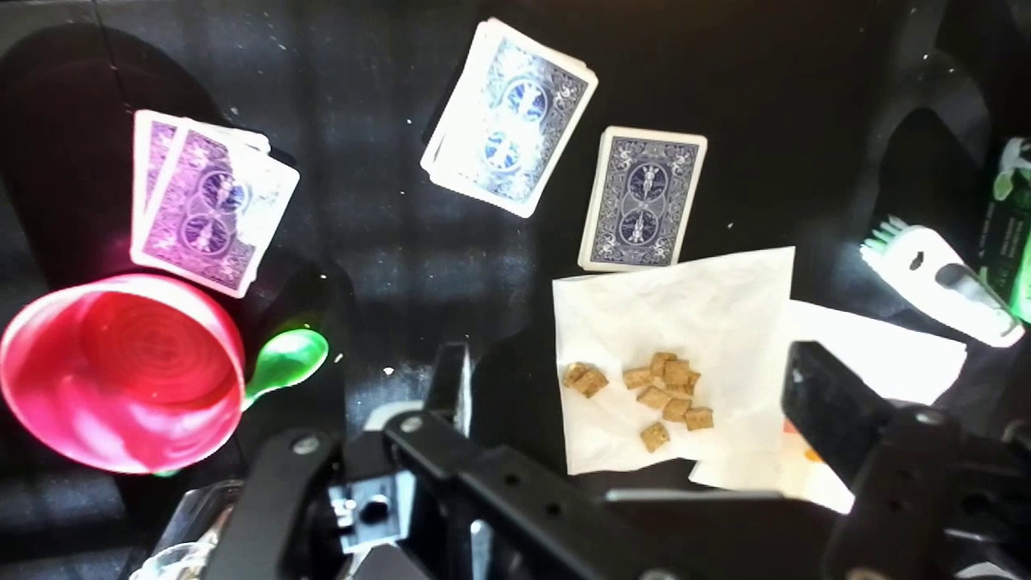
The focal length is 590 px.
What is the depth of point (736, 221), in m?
0.384
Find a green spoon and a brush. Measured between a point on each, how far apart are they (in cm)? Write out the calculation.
Green spoon: at (288, 360), depth ≈ 37.2 cm
Brush: at (943, 281), depth ≈ 37.6 cm
Offset across the image ≈ 41.8 cm
Depth offset = 37.6 - 37.2 = 0.4 cm
Distance = sqrt(offset across the image^2 + depth offset^2) = sqrt(41.8^2 + 0.4^2) = 41.8 cm
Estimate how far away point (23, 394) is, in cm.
32.9
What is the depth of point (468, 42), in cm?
32.2
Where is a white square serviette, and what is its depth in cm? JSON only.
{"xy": [724, 298], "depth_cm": 40.6}
